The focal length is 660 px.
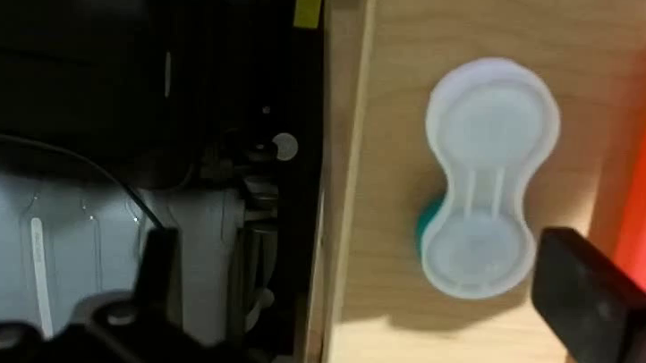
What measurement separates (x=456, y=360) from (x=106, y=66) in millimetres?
606

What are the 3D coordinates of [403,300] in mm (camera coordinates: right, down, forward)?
(24, 37, 210)

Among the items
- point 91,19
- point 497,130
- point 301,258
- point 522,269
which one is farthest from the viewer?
point 301,258

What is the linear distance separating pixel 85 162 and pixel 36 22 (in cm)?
17.7

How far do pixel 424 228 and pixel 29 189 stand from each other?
0.766 meters

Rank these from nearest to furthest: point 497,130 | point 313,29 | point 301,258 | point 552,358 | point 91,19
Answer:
point 497,130, point 552,358, point 91,19, point 313,29, point 301,258

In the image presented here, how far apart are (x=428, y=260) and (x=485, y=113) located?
0.044 m

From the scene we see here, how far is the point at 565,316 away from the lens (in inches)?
6.05

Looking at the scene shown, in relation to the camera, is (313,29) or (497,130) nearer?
(497,130)

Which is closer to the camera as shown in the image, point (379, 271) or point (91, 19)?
point (379, 271)

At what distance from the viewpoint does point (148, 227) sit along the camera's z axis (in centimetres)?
83.8

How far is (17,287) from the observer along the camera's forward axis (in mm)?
882

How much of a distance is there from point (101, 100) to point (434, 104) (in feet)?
2.108

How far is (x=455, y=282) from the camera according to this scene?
187 mm

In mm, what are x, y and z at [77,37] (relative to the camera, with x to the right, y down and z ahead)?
(-274, -161, 705)

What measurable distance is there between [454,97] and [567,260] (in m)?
0.045

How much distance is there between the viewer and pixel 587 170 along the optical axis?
0.188 m

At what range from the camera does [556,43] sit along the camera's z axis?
0.560ft

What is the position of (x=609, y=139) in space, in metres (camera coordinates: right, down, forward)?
(0.074, -0.011, 0.184)

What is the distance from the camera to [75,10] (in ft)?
2.266

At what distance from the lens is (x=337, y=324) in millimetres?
215

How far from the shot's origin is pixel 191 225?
86.9cm
